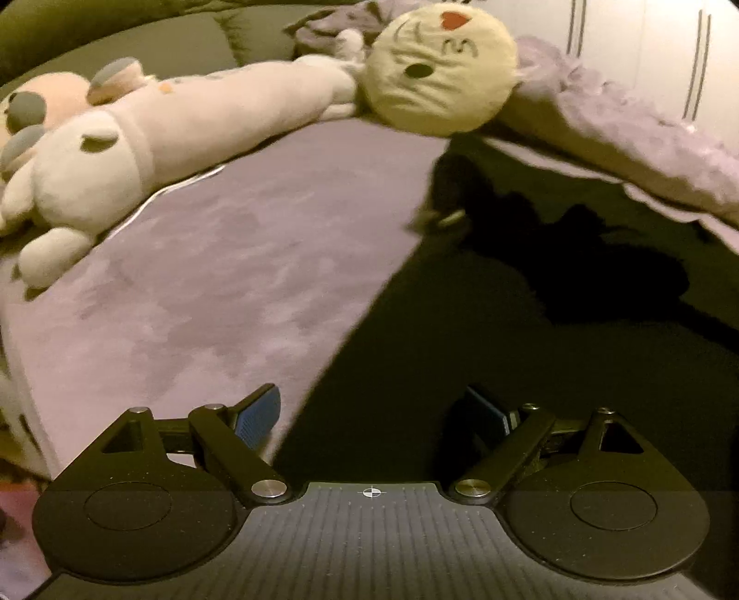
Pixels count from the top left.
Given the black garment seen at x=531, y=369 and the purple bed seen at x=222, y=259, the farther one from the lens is the purple bed.
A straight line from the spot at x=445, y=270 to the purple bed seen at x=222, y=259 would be 6.7 inches long.
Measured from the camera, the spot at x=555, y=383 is 6.2 inches away.
